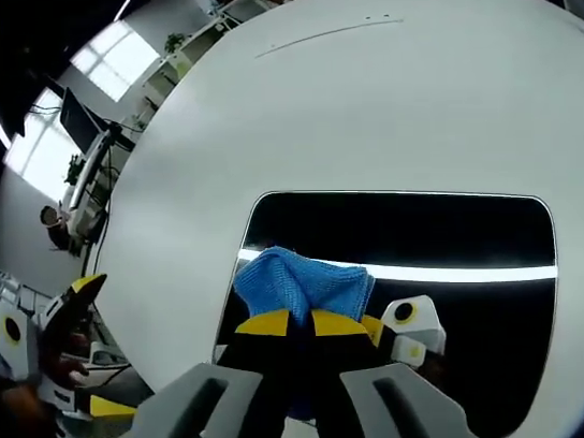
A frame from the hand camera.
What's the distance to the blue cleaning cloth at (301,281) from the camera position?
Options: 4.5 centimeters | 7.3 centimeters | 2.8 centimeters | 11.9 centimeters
11.9 centimeters

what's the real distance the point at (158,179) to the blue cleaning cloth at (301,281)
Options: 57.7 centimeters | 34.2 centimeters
34.2 centimeters

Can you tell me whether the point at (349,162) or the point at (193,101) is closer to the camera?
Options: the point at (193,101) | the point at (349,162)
the point at (349,162)

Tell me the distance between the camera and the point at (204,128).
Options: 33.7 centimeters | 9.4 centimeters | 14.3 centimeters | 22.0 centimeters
33.7 centimeters

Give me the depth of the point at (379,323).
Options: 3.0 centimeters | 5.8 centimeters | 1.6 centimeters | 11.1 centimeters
11.1 centimeters

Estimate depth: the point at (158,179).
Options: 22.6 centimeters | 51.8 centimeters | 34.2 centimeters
34.2 centimeters

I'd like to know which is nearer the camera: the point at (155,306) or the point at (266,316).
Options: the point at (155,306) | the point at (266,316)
the point at (266,316)

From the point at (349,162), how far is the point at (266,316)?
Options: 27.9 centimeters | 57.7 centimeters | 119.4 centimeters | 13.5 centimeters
13.5 centimeters

